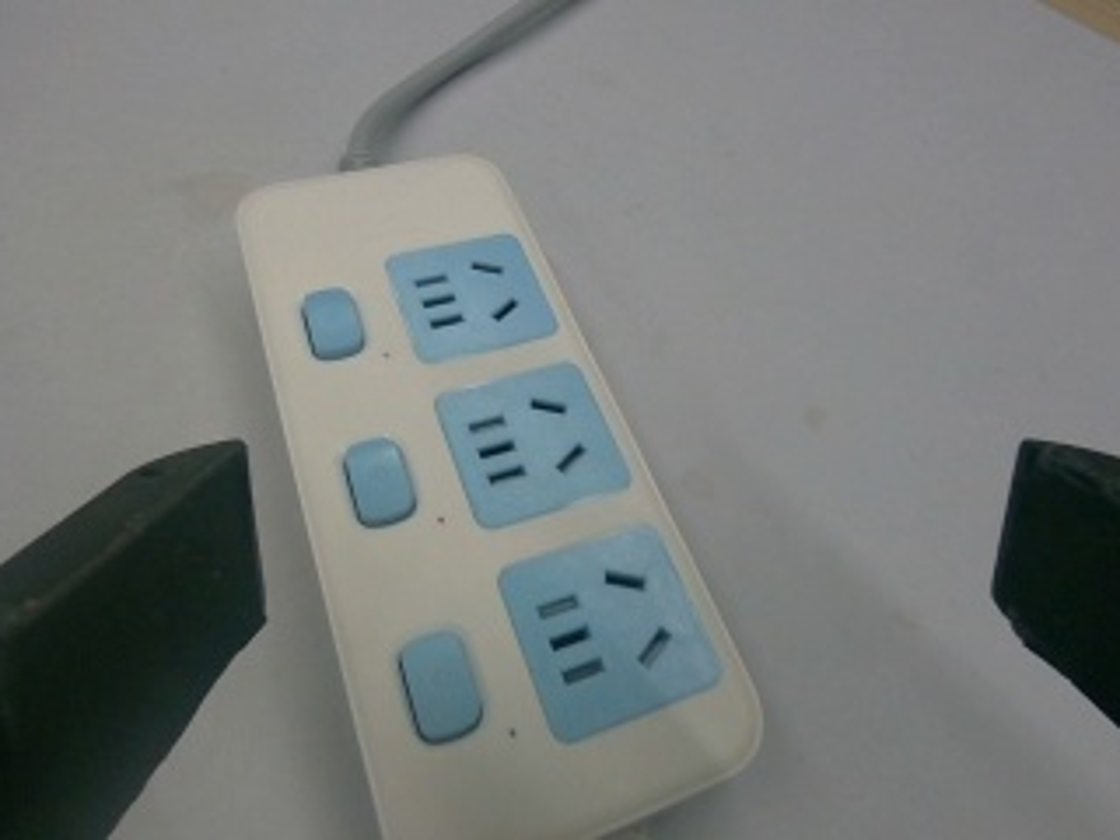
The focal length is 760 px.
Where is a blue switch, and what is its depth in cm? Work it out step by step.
Location: (439, 677)
Edges: (423, 637), (456, 736)
Size in pixels = sqrt((456 - 423)^2 + (736 - 637)^2) = 104 px
True size: about 1.8 cm
Depth = focal length * true size / size in pixels = 760 * 1.8 / 104 = 13.2 cm
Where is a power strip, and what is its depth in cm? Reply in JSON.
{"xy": [551, 691], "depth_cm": 13.5}
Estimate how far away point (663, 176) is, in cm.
25.4
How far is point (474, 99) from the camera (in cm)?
26.4
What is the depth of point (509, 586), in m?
0.14
